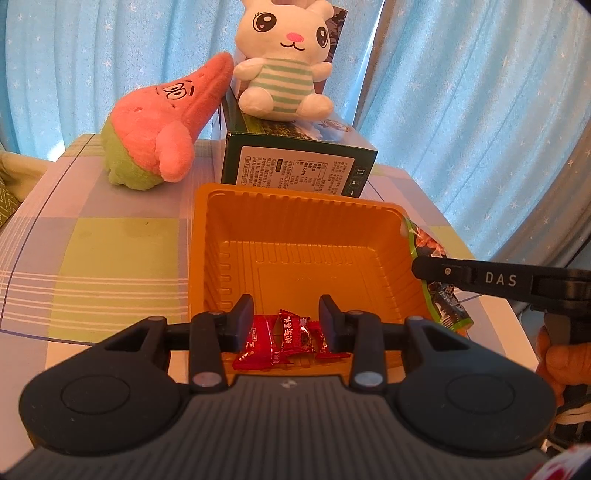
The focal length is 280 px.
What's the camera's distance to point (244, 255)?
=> 31.8cm
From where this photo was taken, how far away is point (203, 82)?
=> 34.7cm
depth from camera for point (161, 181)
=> 35.8cm
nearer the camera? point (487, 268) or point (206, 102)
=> Point (487, 268)
